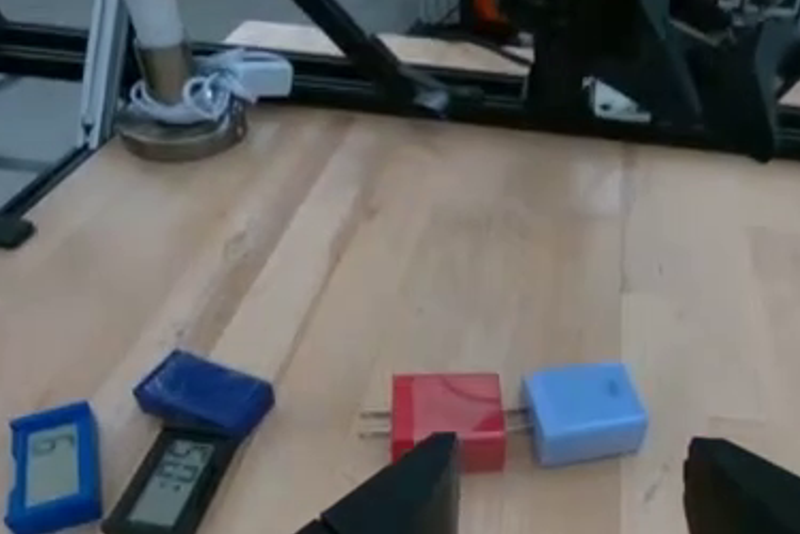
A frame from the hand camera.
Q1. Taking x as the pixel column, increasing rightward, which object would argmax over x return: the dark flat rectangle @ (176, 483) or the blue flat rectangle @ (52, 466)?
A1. the dark flat rectangle

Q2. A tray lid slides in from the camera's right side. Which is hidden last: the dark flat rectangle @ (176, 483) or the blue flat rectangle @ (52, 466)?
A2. the blue flat rectangle

